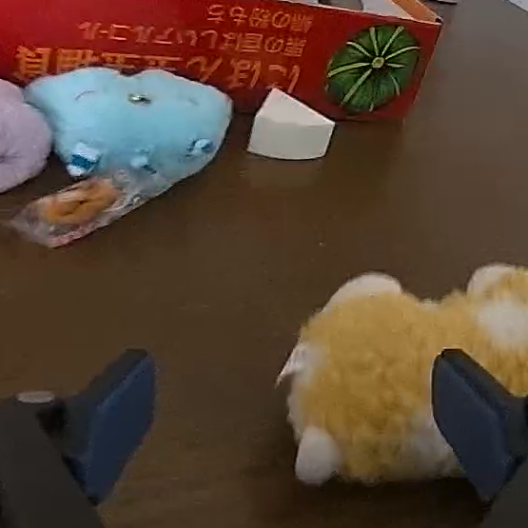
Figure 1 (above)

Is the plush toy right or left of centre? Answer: left
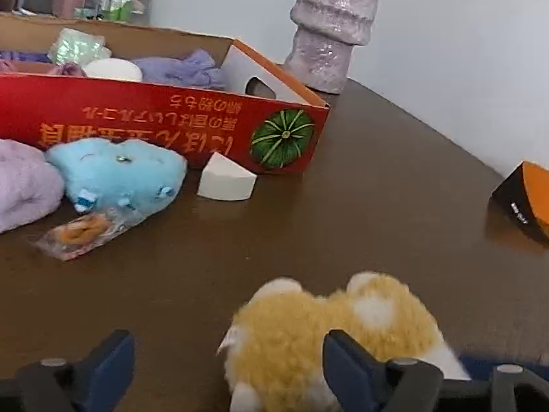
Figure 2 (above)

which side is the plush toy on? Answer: left
